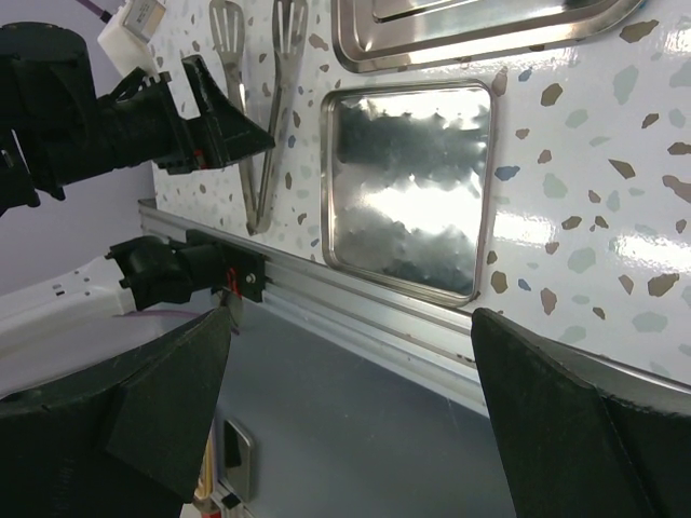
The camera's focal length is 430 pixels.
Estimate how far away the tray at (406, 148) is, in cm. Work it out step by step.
Actual size ≈ 19.1 cm
Edges: (407, 84), (407, 294)
Size in the image = 294 − 84 = 210 px
Distance = focal length × actual size / size in the image = 430 × 19.1 / 210 = 39.1 cm
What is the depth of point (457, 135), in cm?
34.6
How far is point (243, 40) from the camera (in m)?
0.51
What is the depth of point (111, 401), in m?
0.08
